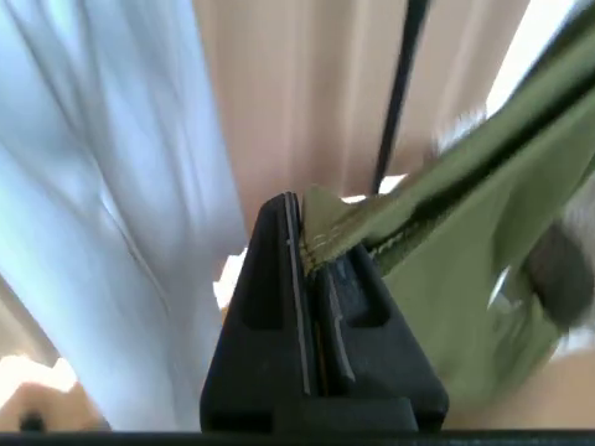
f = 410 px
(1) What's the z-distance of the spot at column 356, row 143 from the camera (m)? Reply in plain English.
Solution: The spot at column 356, row 143 is at a depth of 0.979 m.
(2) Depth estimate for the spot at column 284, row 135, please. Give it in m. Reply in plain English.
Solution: The z-distance from the camera to the spot at column 284, row 135 is 0.835 m.
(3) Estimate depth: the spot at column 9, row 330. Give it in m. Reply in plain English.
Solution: Relative to the camera, the spot at column 9, row 330 sits at a depth of 0.743 m.
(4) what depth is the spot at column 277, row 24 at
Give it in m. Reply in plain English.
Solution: From the look of it, the spot at column 277, row 24 is 0.662 m from the camera.
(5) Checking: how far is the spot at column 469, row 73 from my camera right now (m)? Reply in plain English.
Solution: The scene depth at the spot at column 469, row 73 is 1.062 m.
